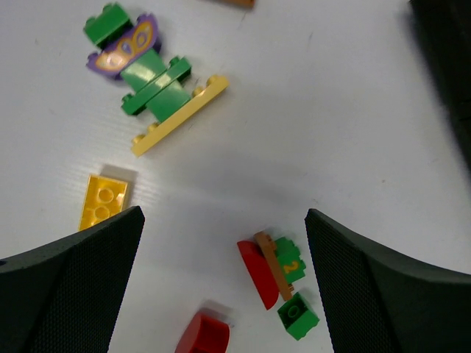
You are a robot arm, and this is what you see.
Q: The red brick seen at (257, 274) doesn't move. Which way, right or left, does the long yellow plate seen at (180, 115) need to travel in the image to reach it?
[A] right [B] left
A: [A]
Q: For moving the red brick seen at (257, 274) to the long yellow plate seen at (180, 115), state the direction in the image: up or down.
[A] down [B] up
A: [B]
